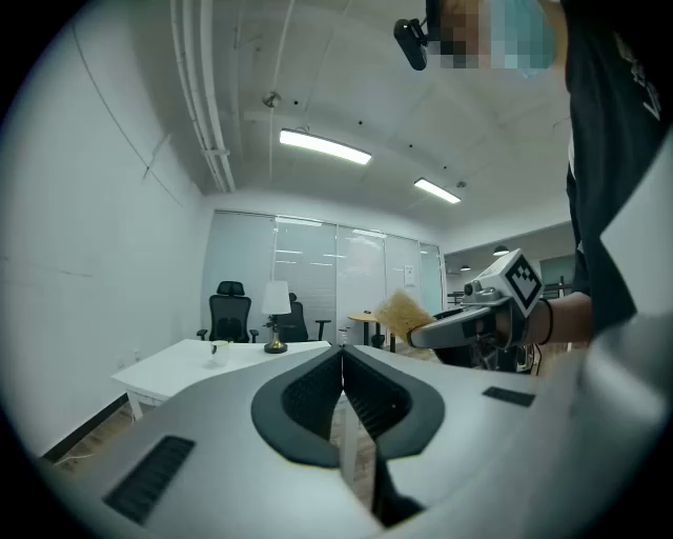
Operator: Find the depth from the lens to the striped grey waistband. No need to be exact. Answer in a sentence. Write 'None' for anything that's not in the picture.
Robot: None
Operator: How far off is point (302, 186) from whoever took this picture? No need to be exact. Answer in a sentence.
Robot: The z-distance from the camera to point (302, 186) is 2.8m.
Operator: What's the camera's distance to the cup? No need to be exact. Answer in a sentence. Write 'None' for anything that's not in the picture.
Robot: The cup is at a depth of 0.5m.
